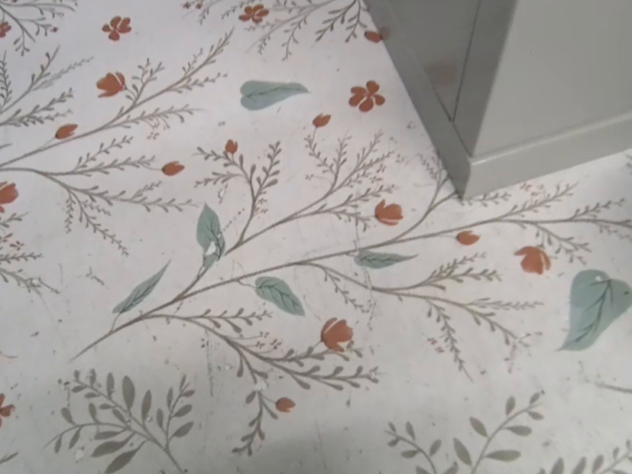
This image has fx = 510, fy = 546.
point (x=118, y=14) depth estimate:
289 mm
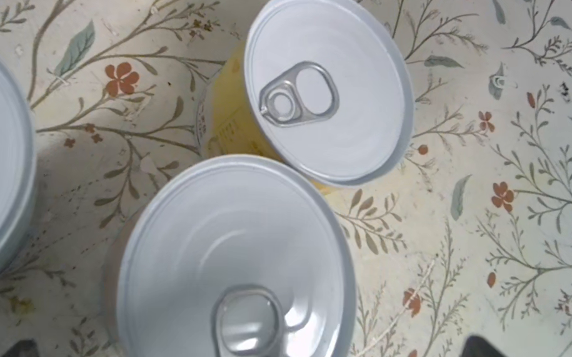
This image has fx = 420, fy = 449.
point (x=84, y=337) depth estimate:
160 mm
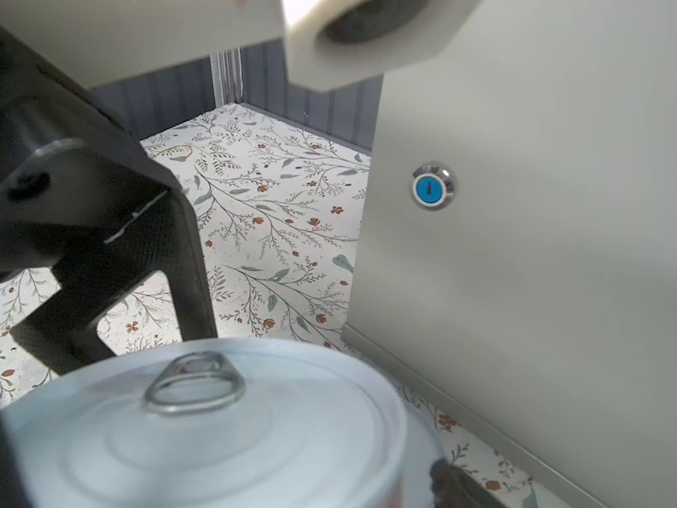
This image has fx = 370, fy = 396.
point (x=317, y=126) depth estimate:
730 mm
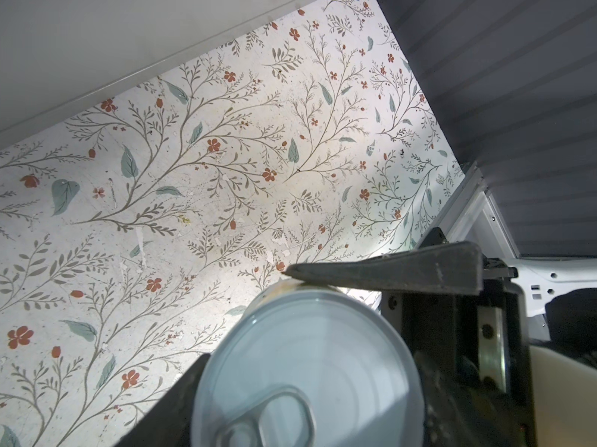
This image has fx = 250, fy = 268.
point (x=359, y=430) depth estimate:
81 mm
